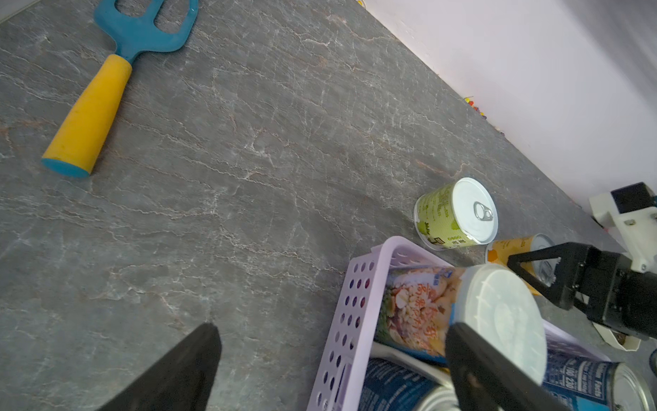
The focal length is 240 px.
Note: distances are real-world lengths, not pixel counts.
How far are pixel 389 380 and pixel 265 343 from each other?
4.23 inches

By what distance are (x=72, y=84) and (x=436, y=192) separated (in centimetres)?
37.4

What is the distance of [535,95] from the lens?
0.426m

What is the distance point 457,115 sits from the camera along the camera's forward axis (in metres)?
0.421

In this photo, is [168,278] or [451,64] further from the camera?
[451,64]

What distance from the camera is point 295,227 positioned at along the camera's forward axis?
248 millimetres

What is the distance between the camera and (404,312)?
163mm

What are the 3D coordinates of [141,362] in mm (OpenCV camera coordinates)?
(-136, 107, 176)

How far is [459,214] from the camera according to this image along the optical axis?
266 mm

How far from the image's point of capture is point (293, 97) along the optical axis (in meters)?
0.287

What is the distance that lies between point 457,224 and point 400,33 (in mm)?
347

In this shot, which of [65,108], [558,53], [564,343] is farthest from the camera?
[558,53]

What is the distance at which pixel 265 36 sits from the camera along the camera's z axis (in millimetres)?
292

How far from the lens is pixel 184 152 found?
0.222m

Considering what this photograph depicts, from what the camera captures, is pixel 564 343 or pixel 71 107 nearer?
pixel 71 107

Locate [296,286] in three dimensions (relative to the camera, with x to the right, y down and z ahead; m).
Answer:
(-0.031, 0.074, 0.234)

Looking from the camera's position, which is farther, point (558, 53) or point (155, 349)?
point (558, 53)

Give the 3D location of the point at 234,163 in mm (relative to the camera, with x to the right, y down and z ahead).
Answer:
(-94, -40, 238)

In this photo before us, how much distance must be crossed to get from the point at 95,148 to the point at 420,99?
0.409 meters

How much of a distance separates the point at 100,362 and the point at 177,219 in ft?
0.334

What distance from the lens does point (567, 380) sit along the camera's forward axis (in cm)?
23.3

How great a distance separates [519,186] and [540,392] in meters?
0.502

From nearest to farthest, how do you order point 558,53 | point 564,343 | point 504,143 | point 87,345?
point 87,345 → point 564,343 → point 558,53 → point 504,143
